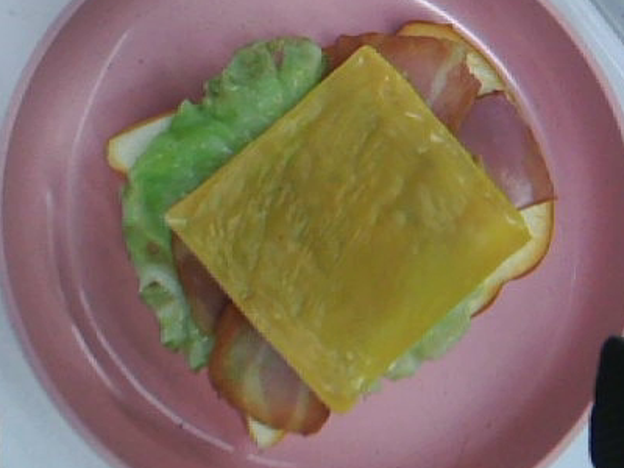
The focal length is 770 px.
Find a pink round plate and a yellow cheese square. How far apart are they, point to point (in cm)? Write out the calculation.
Pink round plate: at (432, 448), depth ≈ 26.1 cm
Yellow cheese square: at (353, 222), depth ≈ 22.9 cm
Difference across the image ≈ 8.3 cm
Depth difference = 26.1 − 22.9 = 3.2 cm
Distance = √(difference across the image² + depth difference²) = √(8.3² + 3.2²) = 8.9 cm
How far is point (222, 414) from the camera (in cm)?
25.4
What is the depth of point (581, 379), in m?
0.256
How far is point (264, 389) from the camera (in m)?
0.232
